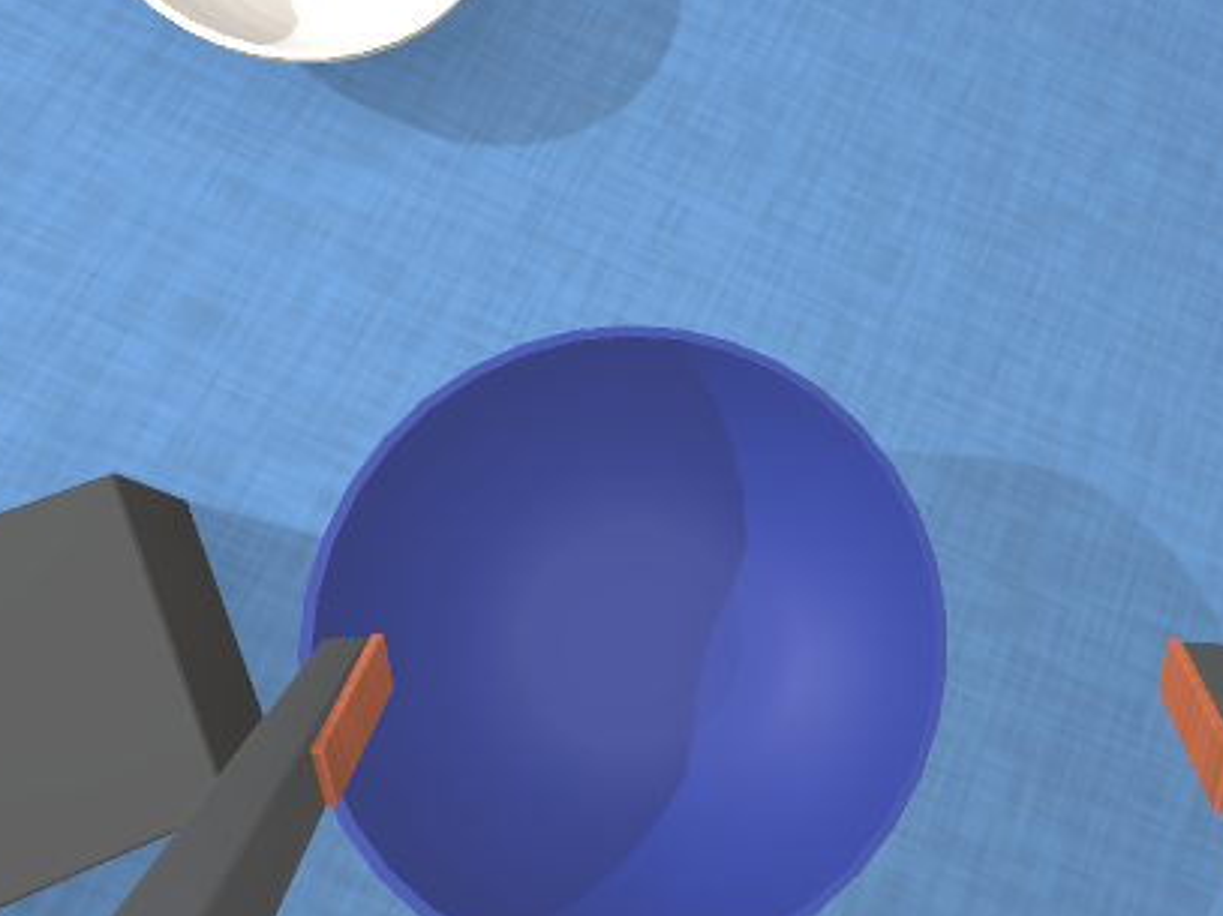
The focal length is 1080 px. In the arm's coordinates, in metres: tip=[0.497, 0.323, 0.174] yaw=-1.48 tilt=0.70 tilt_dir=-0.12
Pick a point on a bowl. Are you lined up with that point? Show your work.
Bowl: at (632, 653)
Going straight down, the gripper lands at: (668, 657)
Offset right in the picture ≈ -0.011 m
Offset up in the picture ≈ 0.001 m
Picture right, in the arm's axes = (cos(yaw), sin(yaw)) = (cos(-1.48), sin(-1.48)) = (0.091, -0.996)
Picture up, in the arm's axes = (-sin(yaw), cos(yaw)) = (0.996, 0.091)
Move = offset right · picture right + offset up · picture up = -0.011 · (0.091, -0.996) + 0.001 · (0.996, 0.091) = (0.000, 0.011) m
Goal = tip + move = (0.497, 0.323) + (0.000, 0.011) = (0.497, 0.334) m
Length of the move = √(0.000² + 0.011²) = 0.011 m
Lined up (within 0.02 m)? 0.011 < 0.02, so yes
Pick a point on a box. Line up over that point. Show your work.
Box: at (10, 713)
Going straight down, the gripper lands at: (668, 657)
Offset right in the picture ≈ -0.155 m
Offset up in the picture ≈ -0.013 m
Picture right, in the arm's axes = (cos(yaw), sin(yaw)) = (cos(-1.48), sin(-1.48)) = (0.091, -0.996)
Picture up, in the arm's axes = (-sin(yaw), cos(yaw)) = (0.996, 0.091)
Move = offset right · picture right + offset up · picture up = -0.155 · (0.091, -0.996) + (-0.013) · (0.996, 0.091) = (-0.027, 0.153) m
Goal = tip + move = (0.497, 0.323) + (-0.027, 0.153) = (0.470, 0.476) m
Length of the move = √((-0.027)² + 0.153²) = 0.155 m
Lined up to begin with (within 0.02 m)? 0.155 ≥ 0.02, so no
